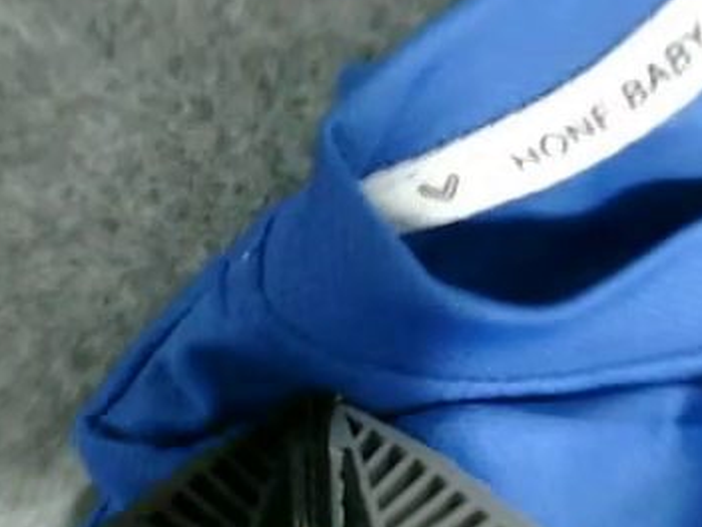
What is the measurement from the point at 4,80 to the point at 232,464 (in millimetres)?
58

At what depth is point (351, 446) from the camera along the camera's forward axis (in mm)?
113

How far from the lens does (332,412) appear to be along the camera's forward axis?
124mm

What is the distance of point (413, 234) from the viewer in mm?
118

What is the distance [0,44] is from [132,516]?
2.50 inches

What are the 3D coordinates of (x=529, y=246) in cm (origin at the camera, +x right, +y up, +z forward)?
(2.3, 0.2, 11.8)

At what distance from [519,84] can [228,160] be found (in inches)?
1.60

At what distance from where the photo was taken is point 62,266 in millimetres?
122

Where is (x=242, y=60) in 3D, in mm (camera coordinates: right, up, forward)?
(-15, 28, 125)

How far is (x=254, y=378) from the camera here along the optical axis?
0.408ft

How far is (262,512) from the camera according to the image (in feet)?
0.340

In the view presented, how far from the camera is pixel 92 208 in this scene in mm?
122

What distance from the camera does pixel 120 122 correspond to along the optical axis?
123mm

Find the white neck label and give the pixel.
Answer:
(585, 110)
